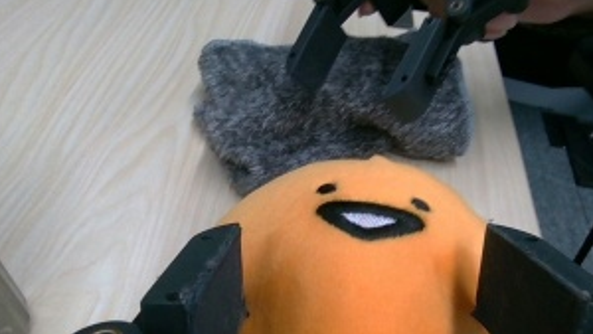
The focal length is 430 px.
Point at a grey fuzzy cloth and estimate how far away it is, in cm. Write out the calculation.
Position in the image: (331, 111)
Edges: (194, 118), (471, 110)
Span in pixels = sqrt((471 - 194)^2 + (118 - 110)^2) = 277 px
Actual span ≈ 17.6 cm
Depth = focal length * actual span / span in pixels = 430 * 17.6 / 277 = 27.3 cm
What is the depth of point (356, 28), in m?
0.385
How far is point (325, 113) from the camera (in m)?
0.252
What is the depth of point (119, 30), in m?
0.352
